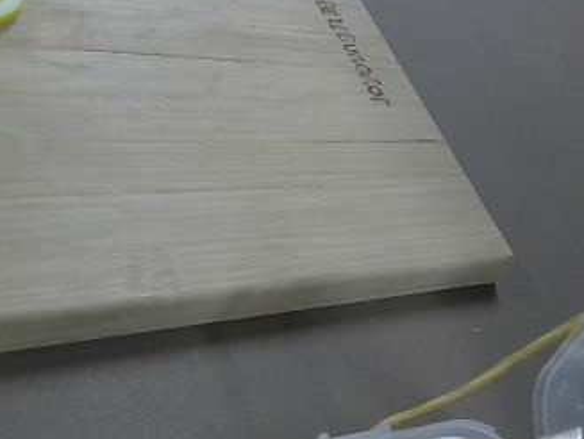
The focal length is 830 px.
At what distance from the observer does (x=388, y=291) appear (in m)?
0.294

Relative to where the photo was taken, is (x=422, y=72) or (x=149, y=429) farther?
(x=422, y=72)

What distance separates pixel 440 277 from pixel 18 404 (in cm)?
14.6

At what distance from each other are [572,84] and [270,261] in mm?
268

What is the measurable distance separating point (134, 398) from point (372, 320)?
0.088 metres

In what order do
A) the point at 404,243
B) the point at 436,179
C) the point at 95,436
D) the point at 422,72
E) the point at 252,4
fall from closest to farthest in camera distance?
the point at 95,436 → the point at 404,243 → the point at 436,179 → the point at 252,4 → the point at 422,72

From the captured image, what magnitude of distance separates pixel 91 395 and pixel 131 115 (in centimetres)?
9.9

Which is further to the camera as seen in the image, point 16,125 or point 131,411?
point 16,125

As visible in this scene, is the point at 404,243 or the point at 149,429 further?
the point at 404,243

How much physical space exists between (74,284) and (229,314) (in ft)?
0.160

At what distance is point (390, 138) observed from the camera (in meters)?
0.335

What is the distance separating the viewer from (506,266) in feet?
1.046

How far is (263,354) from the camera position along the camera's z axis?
26.7 cm

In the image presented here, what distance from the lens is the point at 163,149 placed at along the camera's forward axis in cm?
28.6

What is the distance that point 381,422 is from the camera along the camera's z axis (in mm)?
266

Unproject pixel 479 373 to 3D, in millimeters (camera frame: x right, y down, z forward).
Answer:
(67, 55, 293)

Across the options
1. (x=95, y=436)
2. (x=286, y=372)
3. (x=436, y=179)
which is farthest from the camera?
(x=436, y=179)

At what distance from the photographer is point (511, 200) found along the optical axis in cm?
36.7

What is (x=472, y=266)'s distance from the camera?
30.7 centimetres

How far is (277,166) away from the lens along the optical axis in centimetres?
30.0

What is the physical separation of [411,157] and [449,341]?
0.256 ft

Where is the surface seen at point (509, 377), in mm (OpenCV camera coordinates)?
(79, 58, 297)

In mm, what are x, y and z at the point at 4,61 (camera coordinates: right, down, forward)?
(-94, -52, 286)
